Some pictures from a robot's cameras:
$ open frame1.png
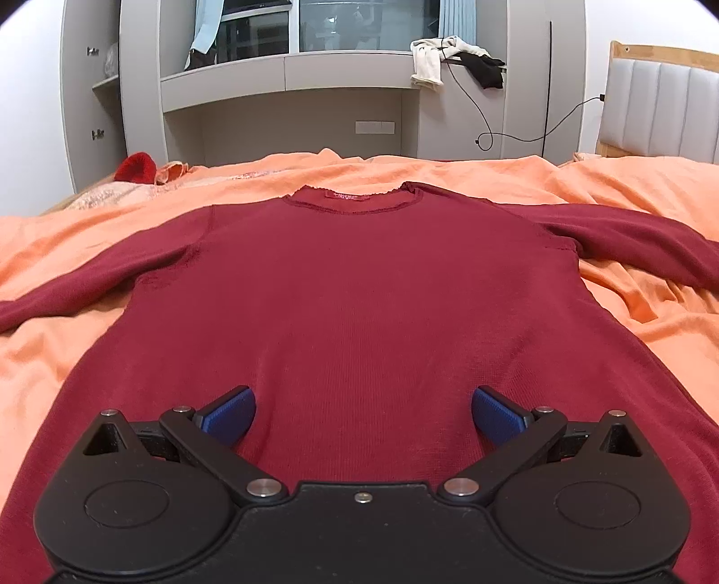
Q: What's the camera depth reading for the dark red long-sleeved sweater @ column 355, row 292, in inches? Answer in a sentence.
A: Looking through the camera, the dark red long-sleeved sweater @ column 355, row 292 is about 8.4 inches away.
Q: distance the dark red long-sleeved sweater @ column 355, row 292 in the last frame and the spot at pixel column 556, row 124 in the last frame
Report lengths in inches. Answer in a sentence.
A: The actual distance between the dark red long-sleeved sweater @ column 355, row 292 in the last frame and the spot at pixel column 556, row 124 in the last frame is close to 76.6 inches.
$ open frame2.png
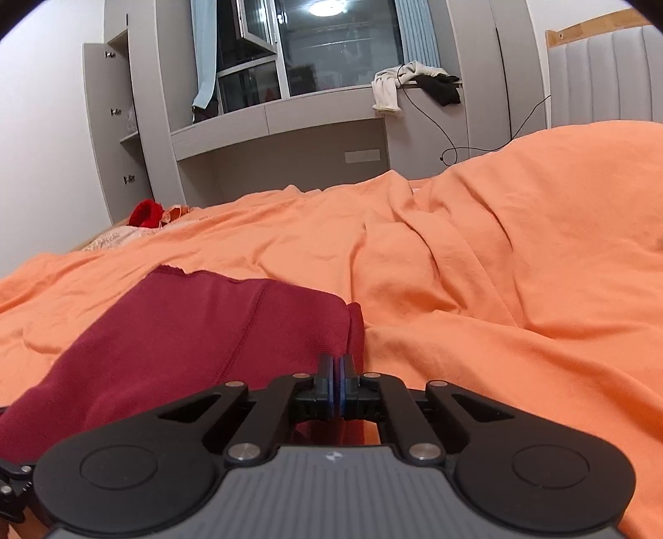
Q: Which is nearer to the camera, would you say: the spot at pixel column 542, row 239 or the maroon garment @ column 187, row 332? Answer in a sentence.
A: Of the spot at pixel column 542, row 239 and the maroon garment @ column 187, row 332, nearest the camera position is the maroon garment @ column 187, row 332.
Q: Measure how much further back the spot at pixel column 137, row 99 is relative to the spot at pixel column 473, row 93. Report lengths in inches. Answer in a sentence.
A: The depth of the spot at pixel column 137, row 99 exceeds that of the spot at pixel column 473, row 93 by 7.9 inches.
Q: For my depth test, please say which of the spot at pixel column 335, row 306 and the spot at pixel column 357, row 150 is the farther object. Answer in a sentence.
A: Between the spot at pixel column 335, row 306 and the spot at pixel column 357, row 150, the greater distance from the camera belongs to the spot at pixel column 357, row 150.
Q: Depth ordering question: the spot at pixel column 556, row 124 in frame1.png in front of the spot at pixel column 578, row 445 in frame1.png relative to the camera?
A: no
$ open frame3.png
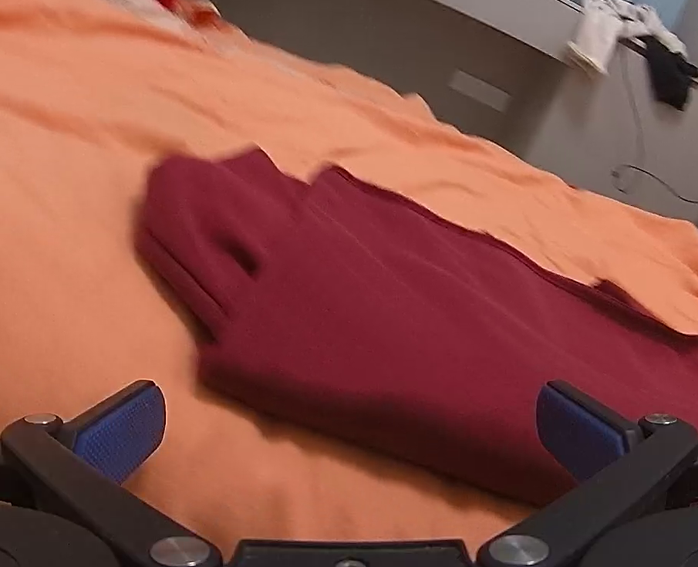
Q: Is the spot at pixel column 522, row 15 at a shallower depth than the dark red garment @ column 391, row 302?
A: no
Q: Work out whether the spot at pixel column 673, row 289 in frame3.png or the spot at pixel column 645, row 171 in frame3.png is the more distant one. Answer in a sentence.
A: Comparing how far the spot at pixel column 673, row 289 in frame3.png and the spot at pixel column 645, row 171 in frame3.png are from the camera, the farther is the spot at pixel column 645, row 171 in frame3.png.
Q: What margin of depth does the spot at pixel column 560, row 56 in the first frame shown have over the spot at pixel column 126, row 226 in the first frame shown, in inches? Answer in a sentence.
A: The distance from the camera to the spot at pixel column 560, row 56 in the first frame shown minus the distance to the spot at pixel column 126, row 226 in the first frame shown comes out to 34.4 inches.
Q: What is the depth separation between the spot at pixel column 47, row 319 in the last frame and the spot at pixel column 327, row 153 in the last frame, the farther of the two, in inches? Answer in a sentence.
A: Depth-wise, the spot at pixel column 327, row 153 in the last frame exceeds the spot at pixel column 47, row 319 in the last frame by 14.8 inches.
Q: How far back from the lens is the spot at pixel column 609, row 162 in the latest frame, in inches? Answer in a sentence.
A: Judging by eye, the spot at pixel column 609, row 162 in the latest frame is 72.0 inches from the camera.
